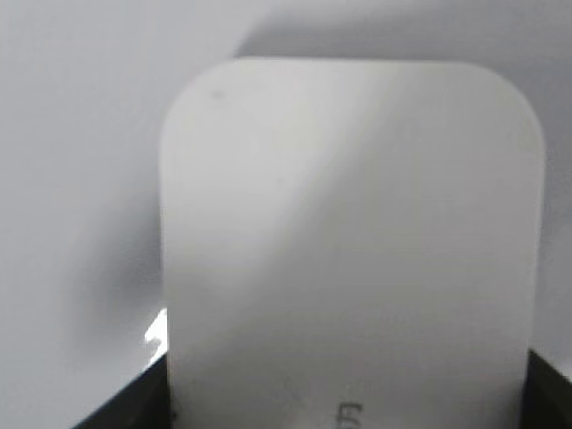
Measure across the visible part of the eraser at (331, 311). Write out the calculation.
Actual size ≈ 6.1 cm
Edges: (168, 311), (532, 311)
Apparent size = 532 − 168 = 364 px
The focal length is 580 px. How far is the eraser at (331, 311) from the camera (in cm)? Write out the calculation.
Distance from the camera = focal length × actual size / apparent size = 580 × 6.1 / 364 = 9.7 cm
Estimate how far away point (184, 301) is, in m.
0.097
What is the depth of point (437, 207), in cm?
9.5
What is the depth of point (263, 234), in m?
0.095
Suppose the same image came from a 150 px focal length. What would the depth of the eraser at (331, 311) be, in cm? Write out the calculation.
Distance from the camera = focal length × actual size / apparent size = 150 × 6.1 / 364 = 2.5 cm
